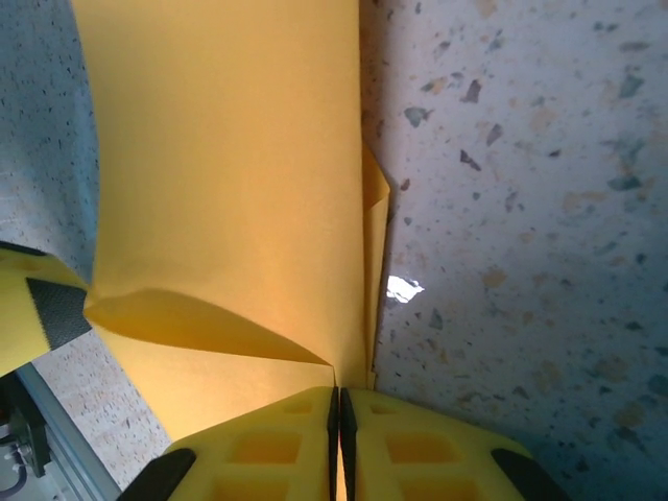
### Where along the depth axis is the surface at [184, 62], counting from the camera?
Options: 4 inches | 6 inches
4 inches

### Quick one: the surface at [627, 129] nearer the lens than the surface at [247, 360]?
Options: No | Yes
Yes

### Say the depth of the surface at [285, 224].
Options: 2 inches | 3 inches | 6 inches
3 inches

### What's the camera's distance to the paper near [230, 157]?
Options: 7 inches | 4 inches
4 inches

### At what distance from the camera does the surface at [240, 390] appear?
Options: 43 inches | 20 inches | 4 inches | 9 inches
4 inches

